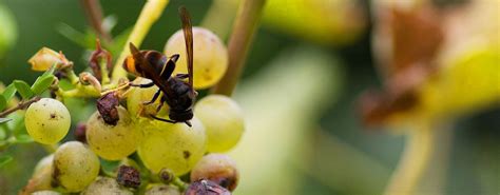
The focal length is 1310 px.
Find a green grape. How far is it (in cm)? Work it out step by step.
Pixel: (172, 145)
Edges: (137, 149), (205, 142)
Span in pixels = sqrt((205 - 137)^2 + (149 - 142)^2) = 68 px
Real span ≈ 1.5 cm
Distance from the camera = focal length * real span / span in pixels = 1310 * 1.5 / 68 = 28.9 cm
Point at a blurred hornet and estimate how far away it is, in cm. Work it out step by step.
Pixel: (165, 77)
Edges: (175, 122), (179, 8)
Span in pixels = sqrt((179 - 175)^2 + (122 - 8)^2) = 114 px
Real span ≈ 2.4 cm
Distance from the camera = focal length * real span / span in pixels = 1310 * 2.4 / 114 = 27.6 cm
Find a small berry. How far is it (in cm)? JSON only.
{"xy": [217, 171], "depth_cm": 28.9}
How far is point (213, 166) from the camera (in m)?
0.289
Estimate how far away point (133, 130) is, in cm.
28.3
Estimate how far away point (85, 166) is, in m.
0.280
